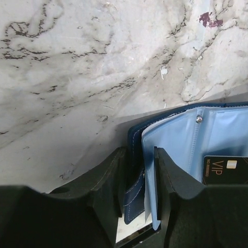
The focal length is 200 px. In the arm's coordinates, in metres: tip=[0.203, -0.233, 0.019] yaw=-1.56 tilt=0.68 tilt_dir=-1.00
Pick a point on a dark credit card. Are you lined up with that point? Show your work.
Dark credit card: at (233, 169)
Where the gripper would land if it went straight down: (139, 152)
Error right in the picture ~ 0.090 m
Error up in the picture ~ -0.044 m
Picture right, in the arm's axes = (cos(yaw), sin(yaw)) = (cos(-1.56), sin(-1.56)) = (0.011, -1.000)
Picture up, in the arm's axes = (-sin(yaw), cos(yaw)) = (1.000, 0.011)
Move = error right * picture right + error up * picture up = 0.090 * (0.011, -1.000) + (-0.044) * (1.000, 0.011) = (-0.043, -0.090) m
New position = tip + move = (0.203, -0.233) + (-0.043, -0.090) = (0.160, -0.323) m
Distance to move = sqrt((-0.043)**2 + (-0.090)**2) = 0.100 m
Lined up (within 0.02 m)? 0.100 >= 0.02, so no
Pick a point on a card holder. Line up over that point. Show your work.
Card holder: at (224, 129)
Where the gripper would land if it went straight down: (139, 152)
Error right in the picture ~ 0.085 m
Error up in the picture ~ -0.004 m
Picture right, in the arm's axes = (cos(yaw), sin(yaw)) = (cos(-1.56), sin(-1.56)) = (0.011, -1.000)
Picture up, in the arm's axes = (-sin(yaw), cos(yaw)) = (1.000, 0.011)
Move = error right * picture right + error up * picture up = 0.085 * (0.011, -1.000) + (-0.004) * (1.000, 0.011) = (-0.003, -0.085) m
New position = tip + move = (0.203, -0.233) + (-0.003, -0.085) = (0.200, -0.318) m
Distance to move = sqrt((-0.003)**2 + (-0.085)**2) = 0.085 m
Lined up to begin with (within 0.02 m)? 0.085 >= 0.02, so no
